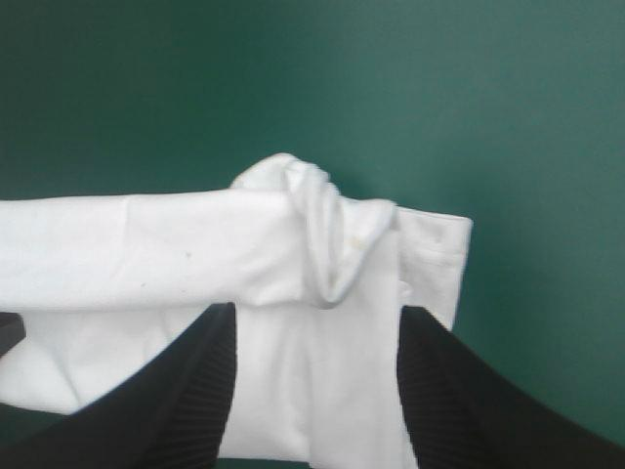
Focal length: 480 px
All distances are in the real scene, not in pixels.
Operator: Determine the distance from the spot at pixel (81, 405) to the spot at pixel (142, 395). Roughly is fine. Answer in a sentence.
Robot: It comes to 25 cm.
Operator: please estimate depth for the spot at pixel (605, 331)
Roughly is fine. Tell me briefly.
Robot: Depth: 21 cm.
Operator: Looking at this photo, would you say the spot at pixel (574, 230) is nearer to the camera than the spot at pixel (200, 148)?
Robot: Yes
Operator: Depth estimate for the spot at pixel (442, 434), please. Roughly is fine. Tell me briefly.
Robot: About 9 cm.
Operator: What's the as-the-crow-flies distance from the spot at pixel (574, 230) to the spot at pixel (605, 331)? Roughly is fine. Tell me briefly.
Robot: ~5 cm
